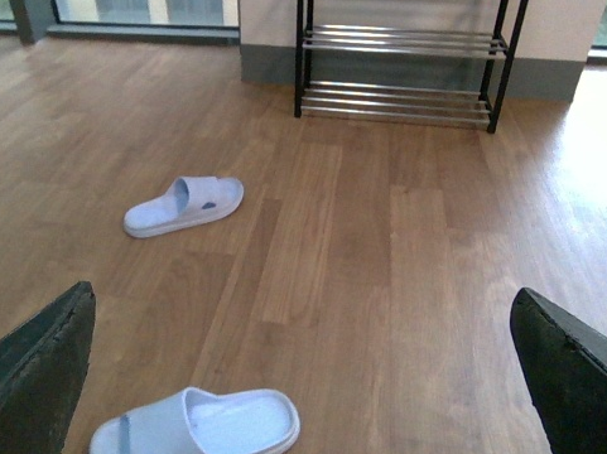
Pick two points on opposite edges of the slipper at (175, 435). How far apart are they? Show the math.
Actual size ≈ 23.5 cm
Edge pixels: (94, 435), (297, 435)
Apparent size = 297 − 94 = 203 px
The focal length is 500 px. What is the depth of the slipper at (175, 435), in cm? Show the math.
Depth = focal length × actual size ÷ apparent size = 500 × 23.5 ÷ 203 = 57.9 cm
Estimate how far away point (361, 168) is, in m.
1.076
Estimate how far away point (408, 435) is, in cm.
58.9
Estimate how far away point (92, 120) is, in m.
1.283
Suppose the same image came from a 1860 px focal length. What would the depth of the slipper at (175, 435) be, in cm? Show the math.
Depth = focal length × actual size ÷ apparent size = 1860 × 23.5 ÷ 203 = 215.3 cm
